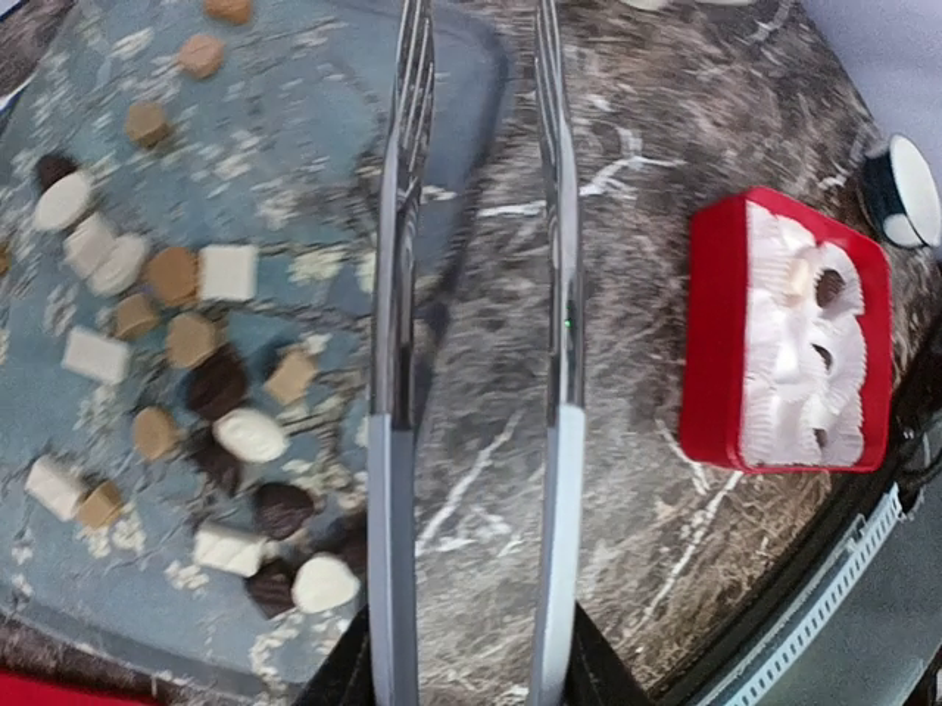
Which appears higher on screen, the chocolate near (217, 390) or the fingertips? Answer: In the photo, the chocolate near (217, 390) appears higher than the fingertips.
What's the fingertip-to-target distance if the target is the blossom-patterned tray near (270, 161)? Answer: Looks like 25.4 centimeters.
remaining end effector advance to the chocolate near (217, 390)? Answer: 13.7 centimeters along the approach axis.
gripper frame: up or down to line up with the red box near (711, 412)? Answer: For pointing at the red box near (711, 412), the required vertical shift in gripper coordinates is down.
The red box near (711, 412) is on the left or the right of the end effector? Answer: Going by the photo, right.
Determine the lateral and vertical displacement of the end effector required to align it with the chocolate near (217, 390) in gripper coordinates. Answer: The gripper should go 12.1 centimeters left and 2.1 centimeters down.
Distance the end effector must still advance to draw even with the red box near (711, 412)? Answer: I'd say 18.2 centimeters.
